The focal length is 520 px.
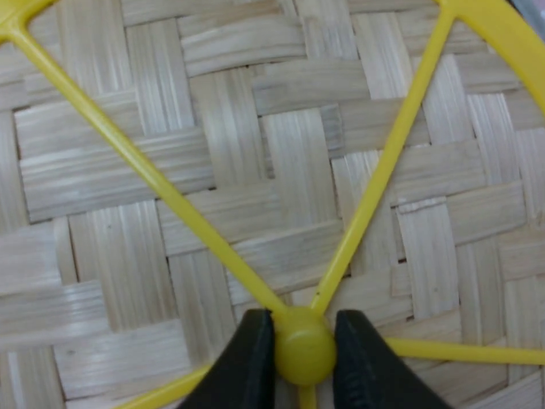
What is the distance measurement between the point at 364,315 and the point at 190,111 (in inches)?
2.24

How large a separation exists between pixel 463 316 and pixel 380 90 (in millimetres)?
55

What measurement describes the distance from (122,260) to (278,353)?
1.43 inches

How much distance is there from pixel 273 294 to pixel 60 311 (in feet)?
0.141

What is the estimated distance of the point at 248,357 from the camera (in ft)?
0.300

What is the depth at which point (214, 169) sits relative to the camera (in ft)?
0.352

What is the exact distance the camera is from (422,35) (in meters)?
0.119

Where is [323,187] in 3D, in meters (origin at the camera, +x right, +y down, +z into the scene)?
(0.011, -0.004, 0.112)

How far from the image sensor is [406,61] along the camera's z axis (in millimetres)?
118

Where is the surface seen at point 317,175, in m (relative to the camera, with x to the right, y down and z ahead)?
(0.010, -0.006, 0.111)

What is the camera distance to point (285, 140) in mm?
110

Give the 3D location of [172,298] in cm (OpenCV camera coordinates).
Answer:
(-2.0, 1.9, 10.7)

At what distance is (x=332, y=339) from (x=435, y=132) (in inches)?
2.10

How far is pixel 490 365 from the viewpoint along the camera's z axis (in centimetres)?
12.0

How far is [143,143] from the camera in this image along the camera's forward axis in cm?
10.5

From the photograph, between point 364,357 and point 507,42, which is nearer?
point 364,357

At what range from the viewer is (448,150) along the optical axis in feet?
0.396

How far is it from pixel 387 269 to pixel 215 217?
4.0cm

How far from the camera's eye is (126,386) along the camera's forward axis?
0.349 ft
